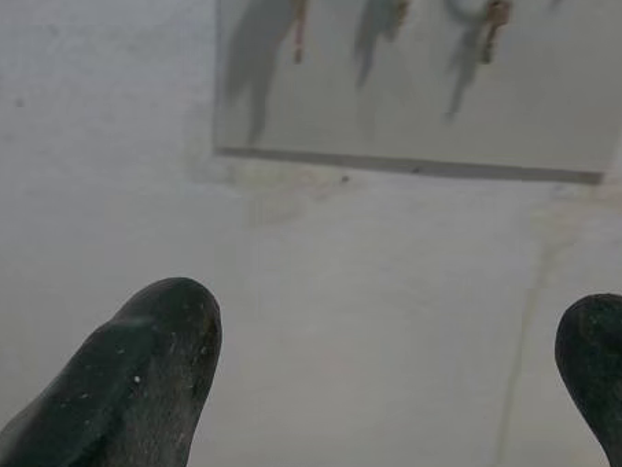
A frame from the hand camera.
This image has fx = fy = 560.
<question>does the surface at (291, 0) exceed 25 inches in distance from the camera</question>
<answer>no</answer>
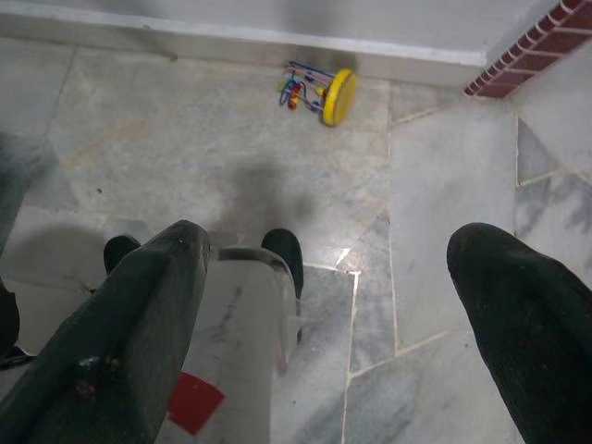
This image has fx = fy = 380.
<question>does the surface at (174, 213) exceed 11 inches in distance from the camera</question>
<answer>yes</answer>
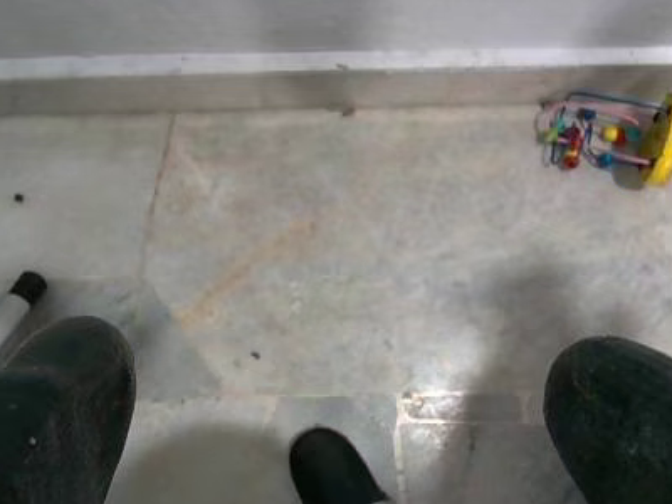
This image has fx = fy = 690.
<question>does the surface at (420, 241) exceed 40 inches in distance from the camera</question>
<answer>no</answer>
